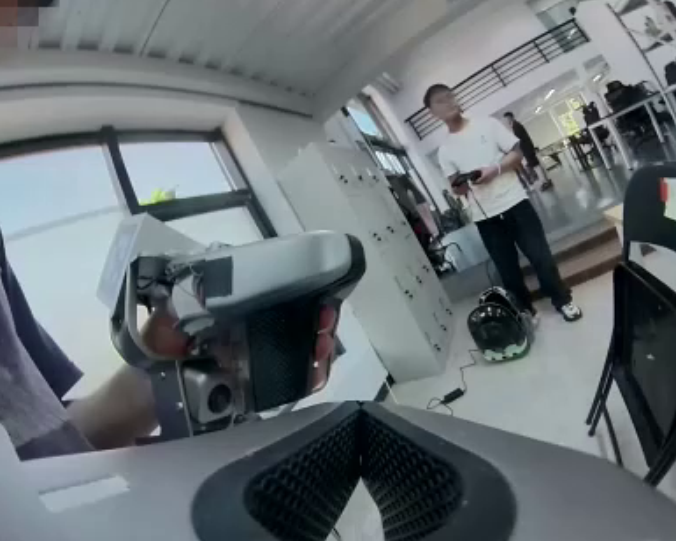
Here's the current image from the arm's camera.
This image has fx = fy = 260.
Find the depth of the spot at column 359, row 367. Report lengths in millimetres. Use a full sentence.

Seen from the camera, the spot at column 359, row 367 lies at a depth of 1821 mm.

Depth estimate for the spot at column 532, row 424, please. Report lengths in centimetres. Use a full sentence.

In this image, the depth of the spot at column 532, row 424 is roughly 92 cm.

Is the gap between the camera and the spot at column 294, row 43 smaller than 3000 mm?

Yes.

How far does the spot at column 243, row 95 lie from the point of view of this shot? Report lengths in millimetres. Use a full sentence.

From the lens, the spot at column 243, row 95 is about 1923 mm away.

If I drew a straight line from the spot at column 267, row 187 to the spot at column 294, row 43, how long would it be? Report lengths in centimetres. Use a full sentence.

A string stretched from the spot at column 267, row 187 to the spot at column 294, row 43 would measure 130 cm.

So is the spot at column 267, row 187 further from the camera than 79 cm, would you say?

Yes.

